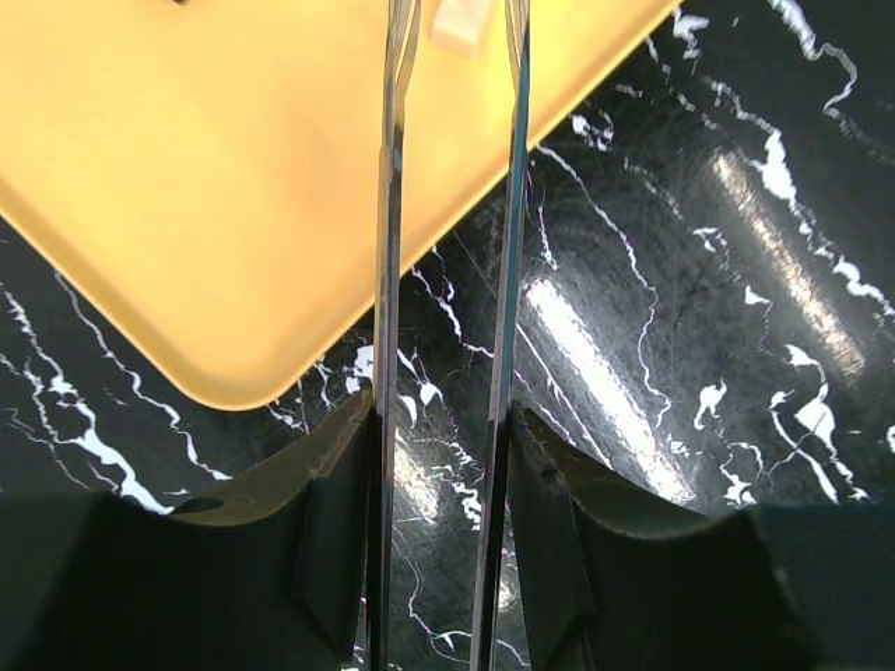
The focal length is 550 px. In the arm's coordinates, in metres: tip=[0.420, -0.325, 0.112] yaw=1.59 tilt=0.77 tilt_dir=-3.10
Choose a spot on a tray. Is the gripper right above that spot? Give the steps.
Tray: at (190, 146)
Spot straight below the gripper: (449, 364)
Offset right in the picture ~ -0.110 m
Offset up in the picture ~ 0.093 m
Picture right, in the arm's axes = (cos(yaw), sin(yaw)) = (cos(1.59), sin(1.59)) = (-0.019, 1.000)
Picture up, in the arm's axes = (-sin(yaw), cos(yaw)) = (-1.000, -0.019)
Move = offset right * picture right + offset up * picture up = -0.110 * (-0.019, 1.000) + 0.093 * (-1.000, -0.019) = (-0.091, -0.112) m
New position = tip + move = (0.420, -0.325) + (-0.091, -0.112) = (0.329, -0.437) m
Length of the move = sqrt((-0.091)**2 + (-0.112)**2) = 0.144 m
Lined up (within 0.02 m)? 0.144 >= 0.02, so no
